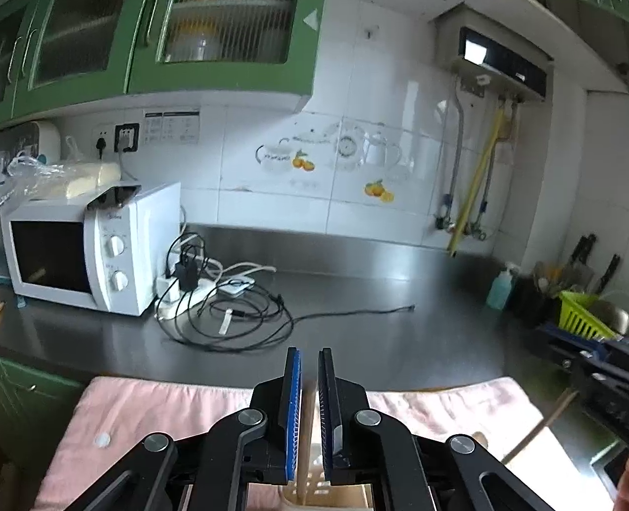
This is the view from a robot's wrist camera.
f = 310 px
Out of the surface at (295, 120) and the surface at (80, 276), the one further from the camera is the surface at (295, 120).
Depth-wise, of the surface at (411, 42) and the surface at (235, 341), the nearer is the surface at (235, 341).
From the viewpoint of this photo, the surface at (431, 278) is 101.5 centimeters away.
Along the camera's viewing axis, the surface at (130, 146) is 76.1 centimeters out.
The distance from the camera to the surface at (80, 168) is 57.0 centimeters.
